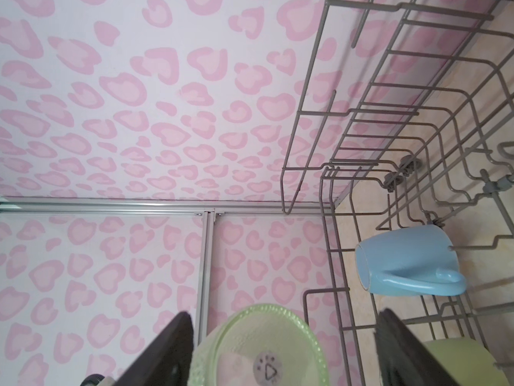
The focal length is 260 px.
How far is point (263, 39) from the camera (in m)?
0.378
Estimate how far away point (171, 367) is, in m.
0.078
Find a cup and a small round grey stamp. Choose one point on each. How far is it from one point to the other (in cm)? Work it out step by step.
Cup: pixel (233, 348), depth ≈ 10.6 cm
Small round grey stamp: pixel (267, 373), depth ≈ 10.3 cm
Gap in the image plane ≈ 1.6 cm
Depth gap = 10.6 - 10.3 = 0.3 cm
Distance = √(gap in the image plane² + depth gap²) = √(1.6² + 0.3²) = 1.6 cm
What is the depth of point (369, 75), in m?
0.436
